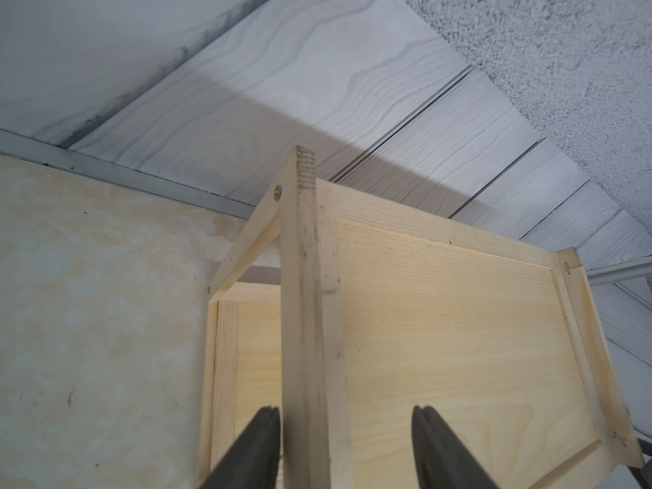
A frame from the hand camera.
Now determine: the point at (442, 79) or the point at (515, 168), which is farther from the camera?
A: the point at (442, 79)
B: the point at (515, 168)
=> B
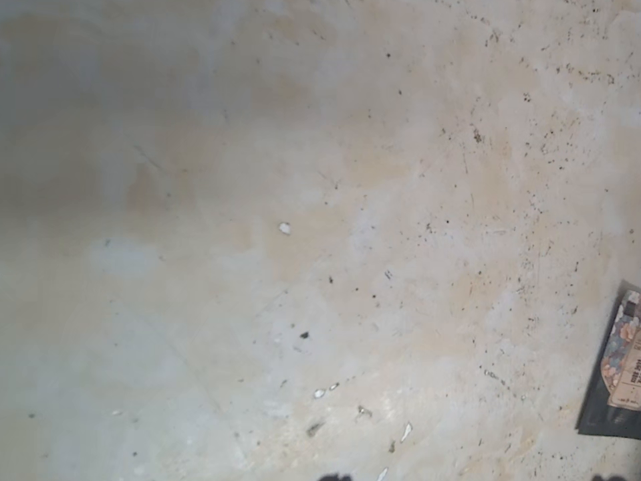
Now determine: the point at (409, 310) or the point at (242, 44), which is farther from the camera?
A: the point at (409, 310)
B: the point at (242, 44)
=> A
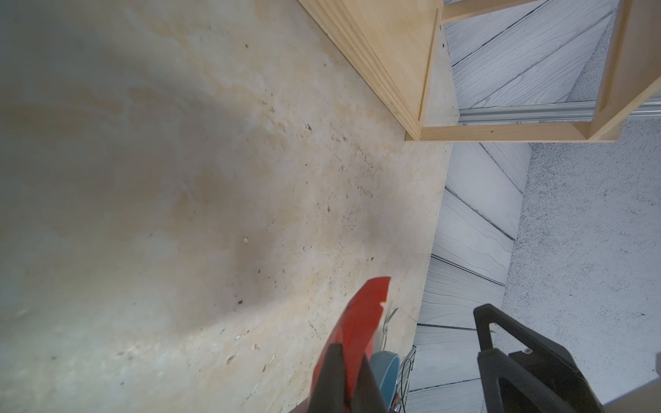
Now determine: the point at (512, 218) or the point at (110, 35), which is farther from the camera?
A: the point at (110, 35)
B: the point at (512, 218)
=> B
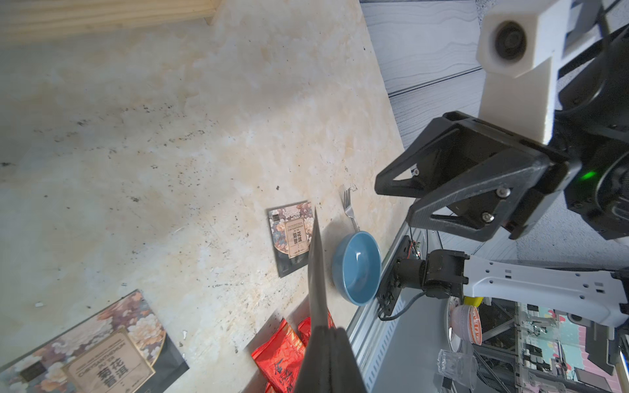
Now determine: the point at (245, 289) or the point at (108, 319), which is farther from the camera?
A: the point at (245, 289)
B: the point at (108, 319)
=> A
